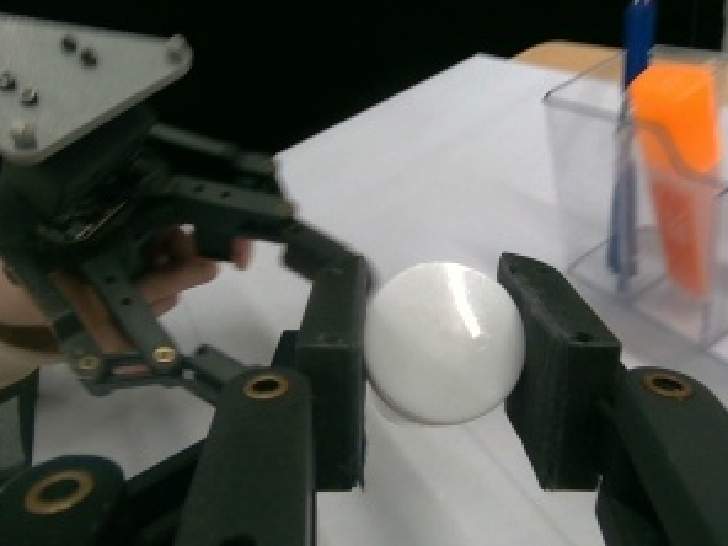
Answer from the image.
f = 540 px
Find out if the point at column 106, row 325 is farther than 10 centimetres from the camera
Yes.

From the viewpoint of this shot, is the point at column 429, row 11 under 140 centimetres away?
Yes.

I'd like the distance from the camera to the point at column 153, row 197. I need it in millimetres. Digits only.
206

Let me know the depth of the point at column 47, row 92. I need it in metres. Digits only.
0.162

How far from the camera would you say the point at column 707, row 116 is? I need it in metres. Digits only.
0.183

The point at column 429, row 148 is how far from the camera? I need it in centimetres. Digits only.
45.3

